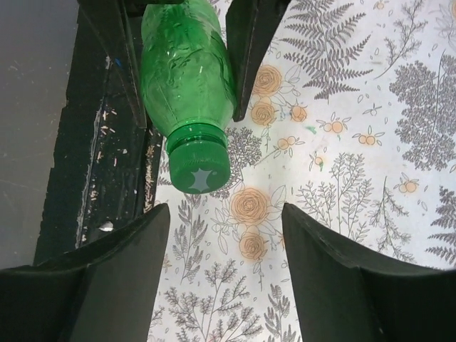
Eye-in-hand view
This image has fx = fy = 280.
Is the cap @ (x=200, y=162) too wide for a 0.7in grip?
Answer:
Yep
Toward the bottle in the image: is the cap @ (x=200, y=162) moved up or down?
Answer:
up
